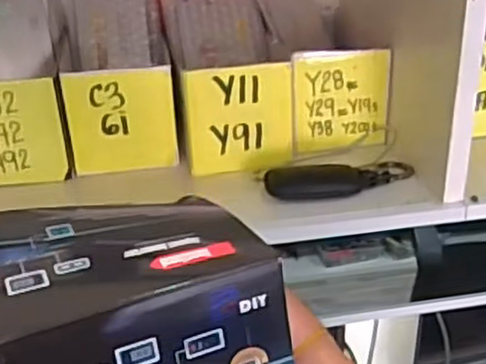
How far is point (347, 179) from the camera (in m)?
0.588
